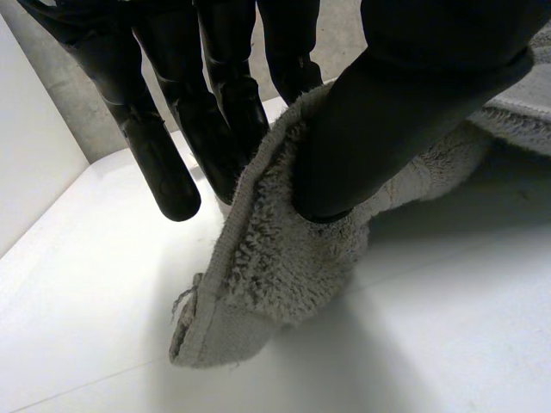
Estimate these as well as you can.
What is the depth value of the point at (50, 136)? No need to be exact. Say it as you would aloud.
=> twenty-one inches
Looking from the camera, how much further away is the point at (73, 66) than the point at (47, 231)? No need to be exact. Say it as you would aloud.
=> seven inches
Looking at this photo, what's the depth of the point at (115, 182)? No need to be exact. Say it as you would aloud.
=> eighteen inches
